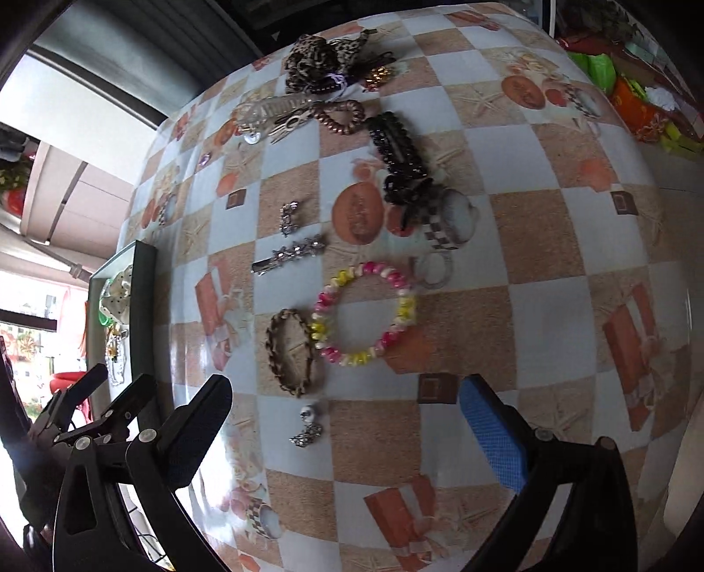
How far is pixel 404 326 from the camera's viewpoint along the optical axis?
0.164 metres

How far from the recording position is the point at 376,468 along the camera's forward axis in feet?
0.528

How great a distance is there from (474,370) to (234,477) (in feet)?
0.748

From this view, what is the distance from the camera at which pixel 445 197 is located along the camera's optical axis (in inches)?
6.79

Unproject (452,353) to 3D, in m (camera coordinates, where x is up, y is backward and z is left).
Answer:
(-0.033, -0.157, -0.067)

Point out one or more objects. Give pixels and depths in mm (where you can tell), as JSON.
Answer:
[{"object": "leopard scrunchie", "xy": [317, 57]}, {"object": "clear clip", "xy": [269, 110]}, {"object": "pink-yellow bead bracelet", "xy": [365, 313]}, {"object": "braided brown bracelet", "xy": [293, 350]}, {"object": "small earring", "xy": [308, 425], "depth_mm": 181}]

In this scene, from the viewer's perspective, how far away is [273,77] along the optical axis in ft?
0.922

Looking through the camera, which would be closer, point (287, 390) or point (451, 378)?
point (451, 378)

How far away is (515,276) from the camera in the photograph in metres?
0.148

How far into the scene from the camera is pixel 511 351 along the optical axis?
0.469 ft

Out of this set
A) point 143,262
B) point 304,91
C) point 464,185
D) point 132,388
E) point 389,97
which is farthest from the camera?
point 143,262

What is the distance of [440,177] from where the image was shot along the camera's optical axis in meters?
0.176

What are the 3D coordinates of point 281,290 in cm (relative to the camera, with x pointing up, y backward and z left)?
(0.8, -20.9, 5.0)

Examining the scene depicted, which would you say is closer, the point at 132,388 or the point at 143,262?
the point at 132,388

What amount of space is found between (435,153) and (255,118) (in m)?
0.195

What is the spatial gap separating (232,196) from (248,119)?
9.2 cm

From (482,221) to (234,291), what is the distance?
207 mm

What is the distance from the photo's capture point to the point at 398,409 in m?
0.163
